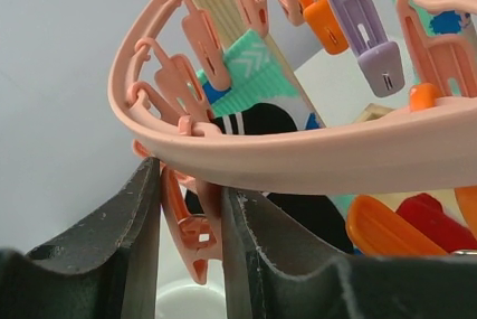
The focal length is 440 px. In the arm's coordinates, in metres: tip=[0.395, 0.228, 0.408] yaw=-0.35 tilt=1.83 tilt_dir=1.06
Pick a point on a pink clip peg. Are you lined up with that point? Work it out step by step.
Pink clip peg: pixel (202, 241)
Where the gripper would land if lowered vertically: (193, 166)
Offset right in the picture ≈ -0.005 m (measured parallel to the ground, though from here the point appears right of the landing spot)
Offset up in the picture ≈ -0.019 m
Picture right, in the arm's axes = (cos(yaw), sin(yaw)) = (cos(-0.35), sin(-0.35)) = (0.939, -0.343)
Picture up, in the arm's axes = (-sin(yaw), cos(yaw)) = (0.343, 0.939)
Move = offset right * picture right + offset up * picture up = -0.005 * (0.939, -0.343) + (-0.019) * (0.343, 0.939) = (-0.011, -0.016) m
Goal = tip + move = (0.395, 0.228) + (-0.011, -0.016) = (0.384, 0.212) m
Distance to move = sqrt((-0.011)^2 + (-0.016)^2) = 0.019 m
Lined up (within 0.02 m)? 0.019 < 0.02, so yes
